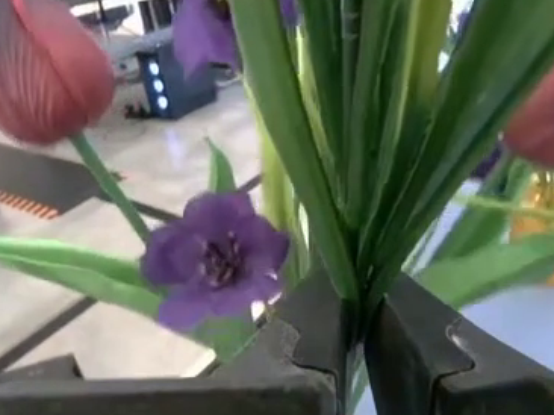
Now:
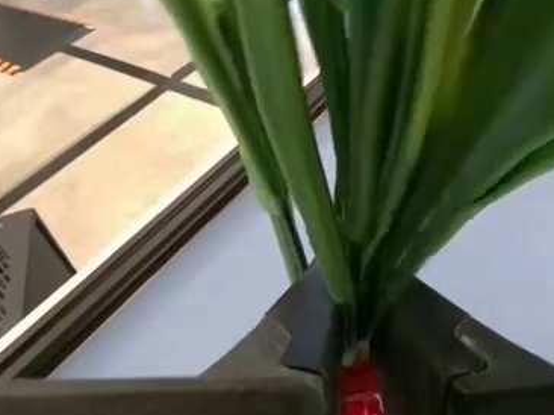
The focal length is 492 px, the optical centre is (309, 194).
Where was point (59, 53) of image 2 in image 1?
[94, 199]
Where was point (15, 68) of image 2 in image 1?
[53, 213]
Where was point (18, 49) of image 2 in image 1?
[58, 194]
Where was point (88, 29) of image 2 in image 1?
[122, 177]
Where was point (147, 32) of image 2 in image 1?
[173, 179]
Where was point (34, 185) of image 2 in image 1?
[60, 326]
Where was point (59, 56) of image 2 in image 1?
[94, 202]
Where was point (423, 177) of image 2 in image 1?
moved
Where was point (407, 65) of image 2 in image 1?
moved
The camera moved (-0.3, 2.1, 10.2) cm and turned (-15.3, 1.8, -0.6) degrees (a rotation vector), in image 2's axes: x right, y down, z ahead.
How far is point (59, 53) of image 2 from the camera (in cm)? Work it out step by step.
In image 1: (94, 199)
Lens distortion: small
Without the rotation = (94, 199) rotated by (15.3, -1.8, 0.6) degrees = (68, 61)
Parallax in x = 68 - 59 = 9 px, too small to triangulate
Depth: about 236.9 cm
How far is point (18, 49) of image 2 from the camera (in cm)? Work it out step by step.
In image 1: (58, 194)
Lens distortion: small
Without the rotation = (58, 194) rotated by (15.3, -1.8, 0.6) degrees = (29, 55)
Parallax in x = 29 - 18 = 11 px
Pixels from centre = 29 - 309 = -280 px
Depth = (focal length * move right - pixels from centre * move ahead) / parallax = (492 * (-0.3) - (-280) * 10.2) / 11 = (-147.6 - (-2856)) / 11 = 2708.4 / 11 = 246.2 cm
